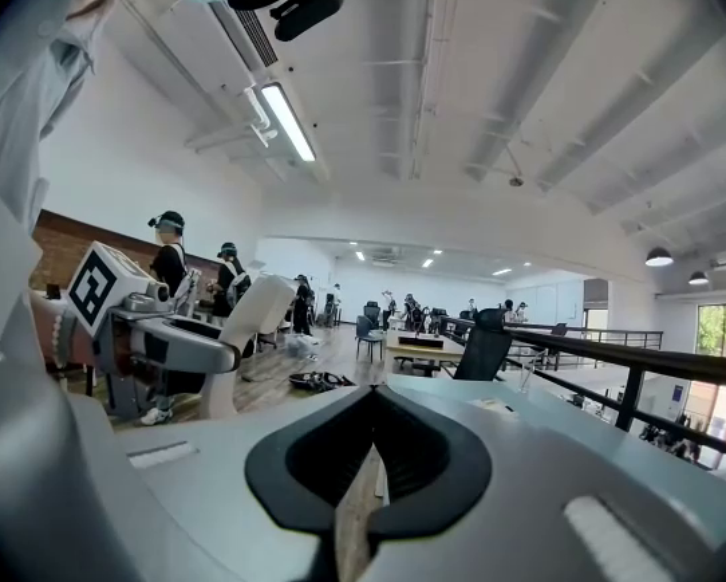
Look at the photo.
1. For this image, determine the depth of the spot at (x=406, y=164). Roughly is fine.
Depth: 285 cm.
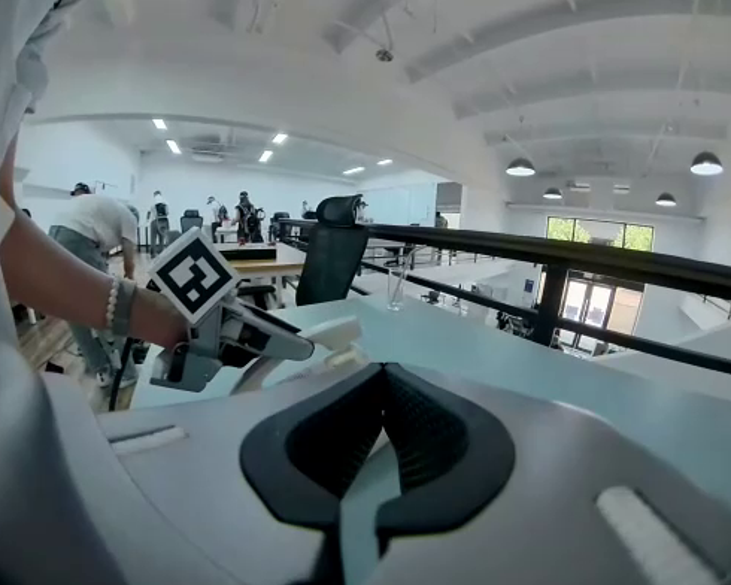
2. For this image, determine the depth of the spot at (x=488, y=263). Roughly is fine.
Depth: 540 cm.
